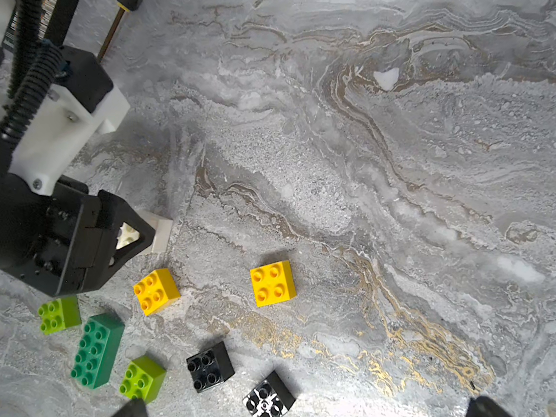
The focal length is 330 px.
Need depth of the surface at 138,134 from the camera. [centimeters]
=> 38.2 cm
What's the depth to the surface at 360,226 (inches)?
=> 11.1 in
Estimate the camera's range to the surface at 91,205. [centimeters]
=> 24.9 cm
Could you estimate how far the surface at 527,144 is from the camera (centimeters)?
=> 23.7 cm
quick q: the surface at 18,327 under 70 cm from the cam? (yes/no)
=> Yes
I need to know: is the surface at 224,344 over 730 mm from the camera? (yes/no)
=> No
